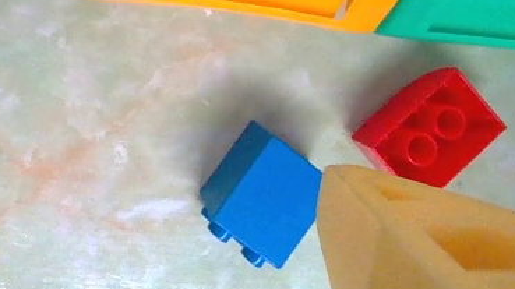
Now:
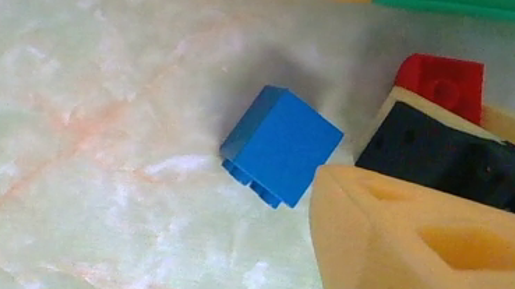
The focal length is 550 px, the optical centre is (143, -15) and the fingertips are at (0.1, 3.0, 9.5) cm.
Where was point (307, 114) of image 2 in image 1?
[296, 163]
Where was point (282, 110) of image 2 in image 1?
[268, 160]
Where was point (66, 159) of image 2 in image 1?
[27, 206]
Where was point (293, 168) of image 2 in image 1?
[279, 224]
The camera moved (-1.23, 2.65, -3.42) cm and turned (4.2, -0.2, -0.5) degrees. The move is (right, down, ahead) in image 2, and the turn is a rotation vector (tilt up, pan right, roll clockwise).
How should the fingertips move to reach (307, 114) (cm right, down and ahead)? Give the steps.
In image 1: (296, 163)
Lens distortion: small
Corrected for the turn = (296, 163) rotated by (-4.2, 0.2, 0.5) degrees = (300, 210)
Shift in y = 210 - 114 = 96 px
Pixels from centre = 210 - (-15) = 225 px
Depth = (focal length × move down - pixels from centre × move ahead) / shift = (550 × 2.65 - 225 × (-3.42)) / 96 = (1457.5 - (-769.5)) / 96 = 2227 / 96 = 23.2 cm
Right of the camera = (x - centre x) × depth / focal length = (307 - 143) × 23.2 / 550 = 6.9 cm
Down from the camera = (y - centre y) × depth / focal length = (114 - (-15)) × 23.2 / 550 = 5.4 cm
Offset = (right, down, depth) - fingertips = (6.9, 5.4, 23.2) - (0.1, 3.0, 9.5) = (6.8, 2.4, 13.7) cm
Is that point where the fingertips would close? no
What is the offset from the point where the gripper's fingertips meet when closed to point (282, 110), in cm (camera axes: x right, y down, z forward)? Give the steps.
In image 1: (268, 160)
Lens distortion: small
Corrected for the turn = (268, 160) rotated by (-4.2, 0.2, 0.5) degrees = (272, 207)
Shift in y = 207 - 110 = 97 px
Pixels from centre = 207 - (-15) = 222 px
Depth = (focal length × move down - pixels from centre × move ahead) / shift = (550 × 2.65 - 222 × (-3.42)) / 97 = (1457.5 - (-759.24)) / 97 = 2216.74 / 97 = 22.9 cm
Right of the camera = (x - centre x) × depth / focal length = (282 - 143) × 22.9 / 550 = 5.8 cm
Down from the camera = (y - centre y) × depth / focal length = (110 - (-15)) × 22.9 / 550 = 5.2 cm
Offset = (right, down, depth) - fingertips = (5.8, 5.2, 22.9) - (0.1, 3.0, 9.5) = (5.7, 2.2, 13.4) cm
Is that point where the fingertips would close? no
